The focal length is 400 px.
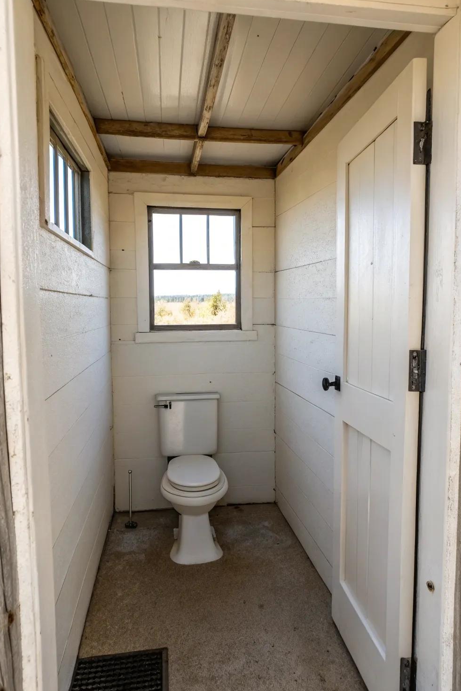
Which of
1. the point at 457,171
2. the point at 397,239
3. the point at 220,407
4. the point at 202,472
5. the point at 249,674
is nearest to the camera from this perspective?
the point at 457,171

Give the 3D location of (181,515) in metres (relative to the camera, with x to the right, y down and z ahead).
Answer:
(-0.28, 0.96, 2.28)

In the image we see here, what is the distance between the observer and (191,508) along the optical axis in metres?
2.18

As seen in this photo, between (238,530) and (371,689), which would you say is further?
(238,530)

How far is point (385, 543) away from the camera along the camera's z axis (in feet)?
4.24

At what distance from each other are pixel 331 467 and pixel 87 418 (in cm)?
117

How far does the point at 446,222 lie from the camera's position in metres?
0.99

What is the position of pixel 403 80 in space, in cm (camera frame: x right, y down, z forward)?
(49, -75, 113)

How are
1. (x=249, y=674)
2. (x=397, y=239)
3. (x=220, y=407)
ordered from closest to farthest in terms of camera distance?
(x=397, y=239) → (x=249, y=674) → (x=220, y=407)

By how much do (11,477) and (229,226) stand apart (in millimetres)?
2350

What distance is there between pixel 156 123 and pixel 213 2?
1.38m

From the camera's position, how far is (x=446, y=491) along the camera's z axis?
39.5 inches

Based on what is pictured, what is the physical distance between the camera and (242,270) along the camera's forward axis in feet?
9.03

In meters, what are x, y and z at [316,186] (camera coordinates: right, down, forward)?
(0.44, -0.80, 2.03)

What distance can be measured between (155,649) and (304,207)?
2193 mm

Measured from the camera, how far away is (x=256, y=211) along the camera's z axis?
2.76 metres

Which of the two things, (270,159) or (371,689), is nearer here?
(371,689)

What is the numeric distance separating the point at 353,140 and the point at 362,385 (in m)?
0.90

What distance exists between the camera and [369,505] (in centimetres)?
142

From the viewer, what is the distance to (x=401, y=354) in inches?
45.4

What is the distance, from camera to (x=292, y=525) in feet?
8.23

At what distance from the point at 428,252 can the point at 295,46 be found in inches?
39.1

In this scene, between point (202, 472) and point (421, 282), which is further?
point (202, 472)
